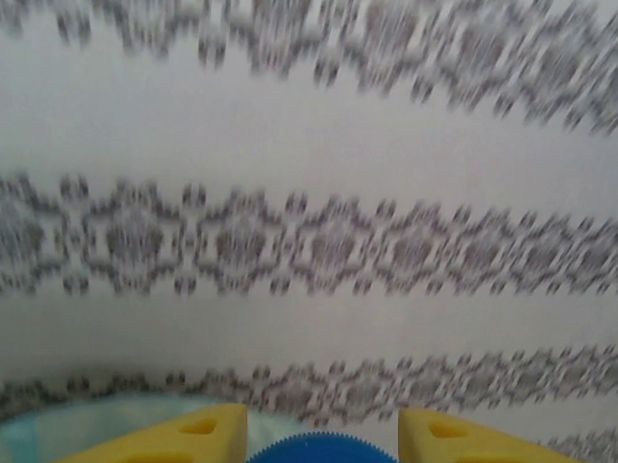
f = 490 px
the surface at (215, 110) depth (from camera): 9.9 inches.
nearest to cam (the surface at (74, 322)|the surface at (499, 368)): The surface at (74, 322).
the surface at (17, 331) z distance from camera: 10.8 inches.
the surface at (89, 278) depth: 10.7 inches.
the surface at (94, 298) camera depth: 11.0 inches.
